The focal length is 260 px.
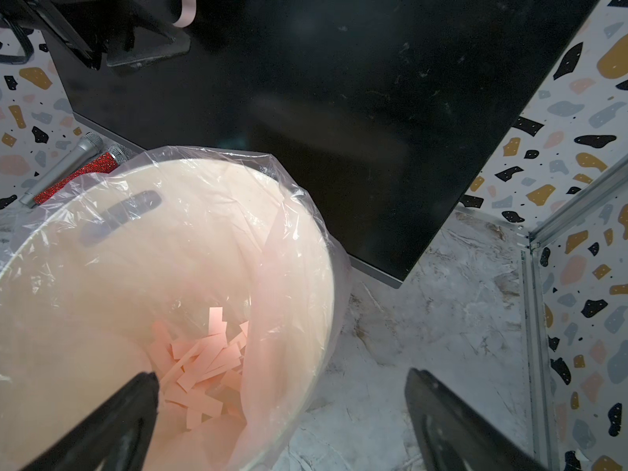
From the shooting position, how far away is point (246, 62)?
251 millimetres

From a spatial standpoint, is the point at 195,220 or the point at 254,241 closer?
the point at 195,220

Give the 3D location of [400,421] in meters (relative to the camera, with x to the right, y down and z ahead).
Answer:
(0.130, 0.267, 0.426)

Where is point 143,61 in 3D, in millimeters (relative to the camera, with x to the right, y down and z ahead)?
(-167, -159, 238)

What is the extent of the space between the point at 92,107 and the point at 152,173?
0.284m

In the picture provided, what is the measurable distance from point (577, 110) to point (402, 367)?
0.516 m

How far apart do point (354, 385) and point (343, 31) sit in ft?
1.465

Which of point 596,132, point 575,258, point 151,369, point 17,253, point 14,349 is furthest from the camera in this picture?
point 575,258

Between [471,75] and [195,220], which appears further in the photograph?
[195,220]

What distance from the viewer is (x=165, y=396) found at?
0.291 meters

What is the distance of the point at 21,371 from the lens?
0.162m

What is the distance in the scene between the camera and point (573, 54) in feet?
1.522

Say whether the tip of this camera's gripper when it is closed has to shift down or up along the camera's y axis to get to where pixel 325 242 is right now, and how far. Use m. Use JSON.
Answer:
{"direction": "up", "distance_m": 0.044}

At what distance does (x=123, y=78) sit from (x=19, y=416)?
36.7 cm

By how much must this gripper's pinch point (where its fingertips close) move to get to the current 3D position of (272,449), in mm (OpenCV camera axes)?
(-14, 65, 55)

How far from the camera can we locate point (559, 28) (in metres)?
0.167

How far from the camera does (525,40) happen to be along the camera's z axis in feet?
0.573

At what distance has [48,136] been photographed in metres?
0.616

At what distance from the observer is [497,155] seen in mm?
613

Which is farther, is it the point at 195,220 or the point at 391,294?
the point at 391,294

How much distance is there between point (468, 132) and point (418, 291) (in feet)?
1.297

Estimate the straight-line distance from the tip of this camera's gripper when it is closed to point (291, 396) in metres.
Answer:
0.085

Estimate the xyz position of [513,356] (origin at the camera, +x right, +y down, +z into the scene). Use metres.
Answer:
(0.347, 0.199, 0.508)

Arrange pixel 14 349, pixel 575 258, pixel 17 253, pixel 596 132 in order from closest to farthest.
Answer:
pixel 14 349, pixel 17 253, pixel 596 132, pixel 575 258

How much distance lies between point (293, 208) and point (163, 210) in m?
0.155

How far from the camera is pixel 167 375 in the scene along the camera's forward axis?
30.8 centimetres

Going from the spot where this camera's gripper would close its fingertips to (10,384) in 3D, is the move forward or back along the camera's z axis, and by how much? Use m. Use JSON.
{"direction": "forward", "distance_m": 0.057}
